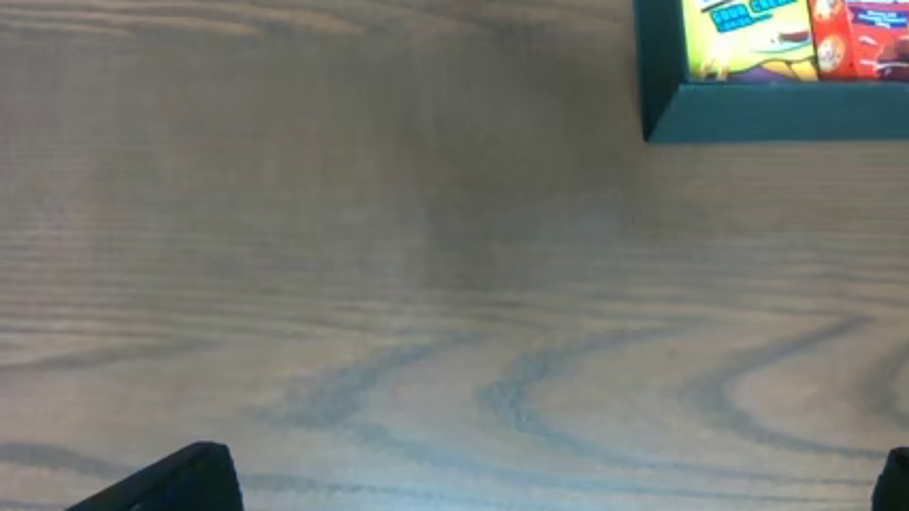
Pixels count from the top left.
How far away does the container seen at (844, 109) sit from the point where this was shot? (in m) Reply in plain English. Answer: Maybe 0.364 m.
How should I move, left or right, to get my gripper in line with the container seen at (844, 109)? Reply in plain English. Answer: For the container seen at (844, 109), it's right.
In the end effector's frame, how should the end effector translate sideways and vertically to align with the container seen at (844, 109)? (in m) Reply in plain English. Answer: Shift 0.156 m right and 0.028 m down.
